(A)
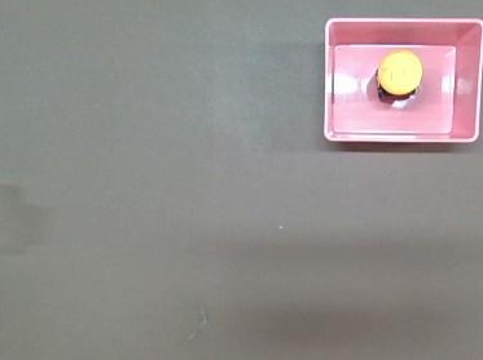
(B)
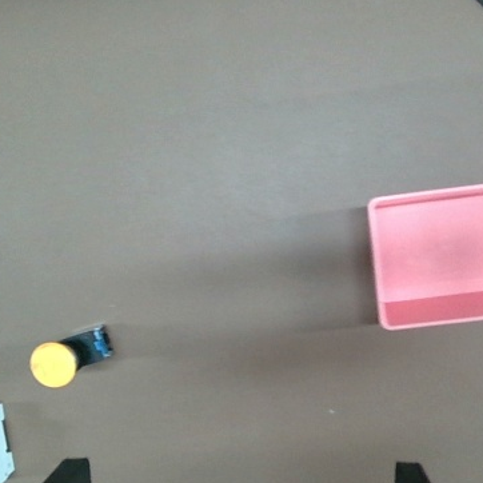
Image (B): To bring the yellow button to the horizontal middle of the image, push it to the right.
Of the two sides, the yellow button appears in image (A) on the right.
